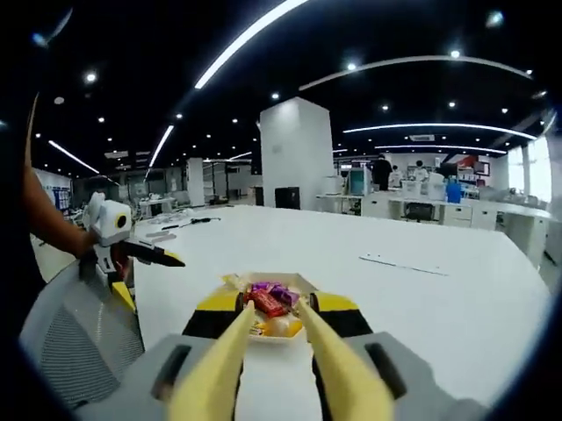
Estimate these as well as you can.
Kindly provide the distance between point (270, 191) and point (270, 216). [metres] 2.399 metres
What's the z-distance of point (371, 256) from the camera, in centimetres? I'd estimate 51.1 centimetres.
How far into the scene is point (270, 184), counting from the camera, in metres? I'd estimate 3.595 metres.
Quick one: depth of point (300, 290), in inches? Estimated at 14.3 inches.
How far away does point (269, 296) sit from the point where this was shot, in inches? Roughly 12.4 inches.
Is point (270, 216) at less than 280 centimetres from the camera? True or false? True.
